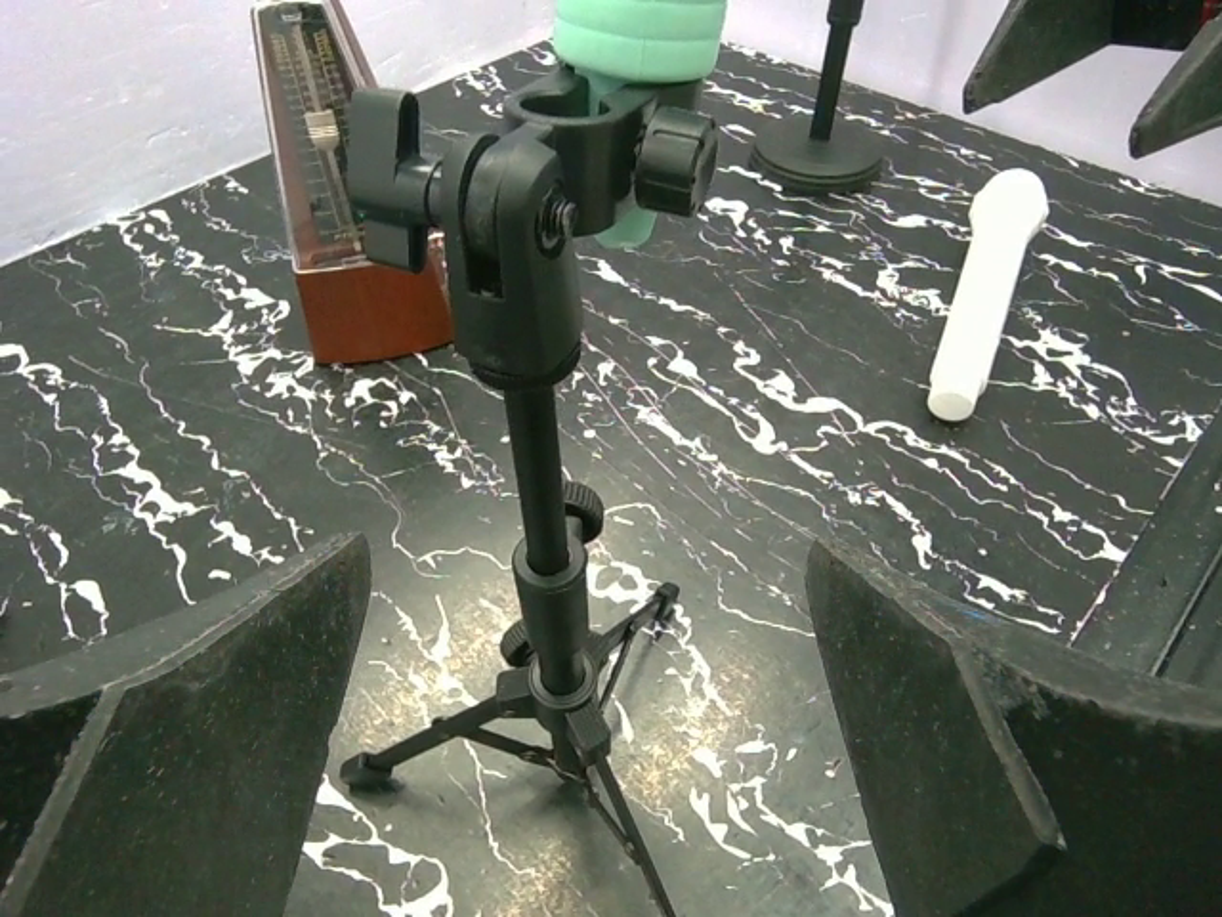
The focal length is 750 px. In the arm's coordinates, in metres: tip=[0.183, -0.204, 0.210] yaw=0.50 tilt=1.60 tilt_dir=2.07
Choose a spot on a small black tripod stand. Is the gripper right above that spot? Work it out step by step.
Small black tripod stand: at (545, 574)
Where the gripper would land: (592, 765)
Gap right in the image ~ -0.011 m
Gap up in the image ~ 0.019 m
Image right, in the arm's axes = (cos(yaw), sin(yaw)) = (cos(0.50), sin(0.50)) = (0.878, 0.479)
Image up, in the arm's axes = (-sin(yaw), cos(yaw)) = (-0.479, 0.878)
Move = gap right * image right + gap up * image up = -0.011 * (0.878, 0.479) + 0.019 * (-0.479, 0.878) = (-0.019, 0.011) m
Target = tip + move = (0.183, -0.204) + (-0.019, 0.011) = (0.164, -0.193) m
Length of the move = sqrt((-0.019)**2 + 0.011**2) = 0.022 m
Lined up (within 0.02 m)? 0.022 >= 0.02, so no
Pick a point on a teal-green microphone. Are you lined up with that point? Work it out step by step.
Teal-green microphone: at (640, 29)
Where the gripper would land: (592, 765)
Gap right in the image ~ 0.010 m
Gap up in the image ~ 0.057 m
Image right, in the arm's axes = (cos(yaw), sin(yaw)) = (cos(0.50), sin(0.50)) = (0.878, 0.479)
Image up, in the arm's axes = (-sin(yaw), cos(yaw)) = (-0.479, 0.878)
Move = gap right * image right + gap up * image up = 0.010 * (0.878, 0.479) + 0.057 * (-0.479, 0.878) = (-0.019, 0.055) m
Target = tip + move = (0.183, -0.204) + (-0.019, 0.055) = (0.164, -0.149) m
Length of the move = sqrt((-0.019)**2 + 0.055**2) = 0.058 m
Lined up (within 0.02 m)? 0.058 >= 0.02, so no
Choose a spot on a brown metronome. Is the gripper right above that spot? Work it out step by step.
Brown metronome: at (335, 211)
Where the gripper would land: (592, 765)
Gap right in the image ~ -0.148 m
Gap up in the image ~ 0.307 m
Image right, in the arm's axes = (cos(yaw), sin(yaw)) = (cos(0.50), sin(0.50)) = (0.878, 0.479)
Image up, in the arm's axes = (-sin(yaw), cos(yaw)) = (-0.479, 0.878)
Move = gap right * image right + gap up * image up = -0.148 * (0.878, 0.479) + 0.307 * (-0.479, 0.878) = (-0.277, 0.199) m
Target = tip + move = (0.183, -0.204) + (-0.277, 0.199) = (-0.094, -0.005) m
Length of the move = sqrt((-0.277)**2 + 0.199**2) = 0.341 m
Lined up (within 0.02 m)? 0.341 >= 0.02, so no
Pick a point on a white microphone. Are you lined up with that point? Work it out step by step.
White microphone: at (984, 287)
Where the gripper would land: (592, 765)
Gap right in the image ~ 0.246 m
Gap up in the image ~ 0.309 m
Image right, in the arm's axes = (cos(yaw), sin(yaw)) = (cos(0.50), sin(0.50)) = (0.878, 0.479)
Image up, in the arm's axes = (-sin(yaw), cos(yaw)) = (-0.479, 0.878)
Move = gap right * image right + gap up * image up = 0.246 * (0.878, 0.479) + 0.309 * (-0.479, 0.878) = (0.068, 0.389) m
Target = tip + move = (0.183, -0.204) + (0.068, 0.389) = (0.251, 0.185) m
Length of the move = sqrt(0.068**2 + 0.389**2) = 0.395 m
Lined up (within 0.02 m)? 0.395 >= 0.02, so no
